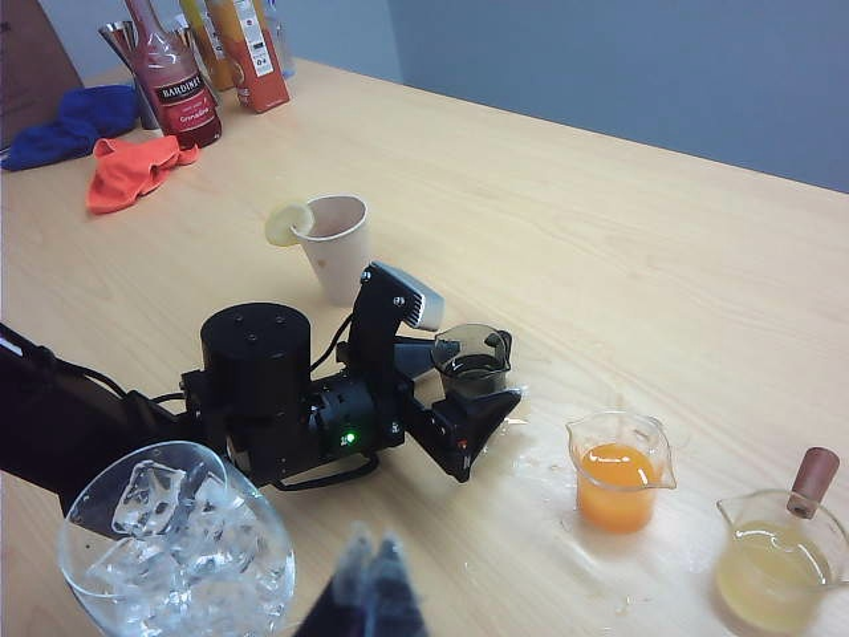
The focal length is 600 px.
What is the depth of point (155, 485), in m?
0.249
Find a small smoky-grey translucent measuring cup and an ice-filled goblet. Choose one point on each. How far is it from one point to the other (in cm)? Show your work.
Small smoky-grey translucent measuring cup: at (471, 357), depth ≈ 46.8 cm
Ice-filled goblet: at (181, 551), depth ≈ 24.6 cm
Offset in the image plane ≈ 14.7 cm
Depth offset = 46.8 - 24.6 = 22.2 cm
Distance = √(offset in the image plane² + depth offset²) = √(14.7² + 22.2²) = 26.6 cm
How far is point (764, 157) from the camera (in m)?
1.659
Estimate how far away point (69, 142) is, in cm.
97.5
